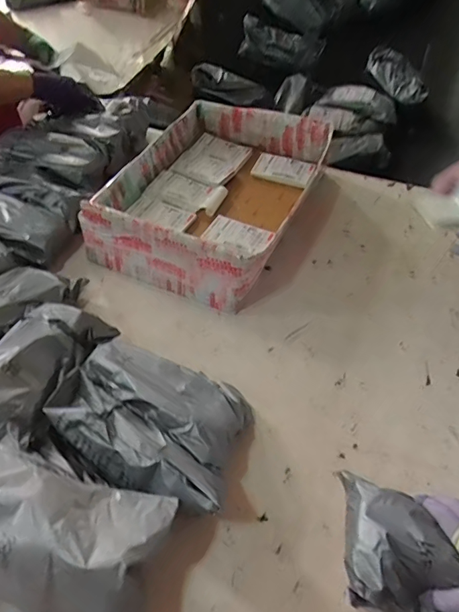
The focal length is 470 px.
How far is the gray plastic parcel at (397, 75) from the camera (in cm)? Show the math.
Opposite edges: (371, 51), (422, 102)
True span ≈ 20.5 cm
Apparent span = √((422 − 371)² + (102 − 51)²) = 72 px
Distance from the camera = focal length × true span / apparent span = 470 × 20.5 / 72 = 133.8 cm
